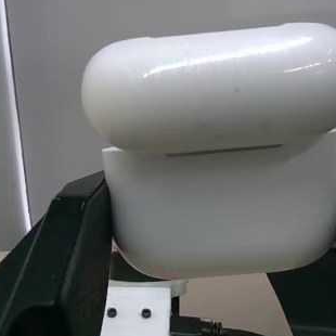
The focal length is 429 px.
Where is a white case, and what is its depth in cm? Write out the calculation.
Location: (221, 168)
Opposite edges: (216, 32), (239, 273)
Size in the image = sqrt((239 - 216)**2 + (273 - 32)**2) = 242 px
True size ~ 4.9 cm
Distance from the camera = focal length * true size / size in the image = 429 * 4.9 / 242 = 8.7 cm
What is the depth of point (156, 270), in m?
0.092
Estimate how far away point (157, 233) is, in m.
0.090
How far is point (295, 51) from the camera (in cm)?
7.3
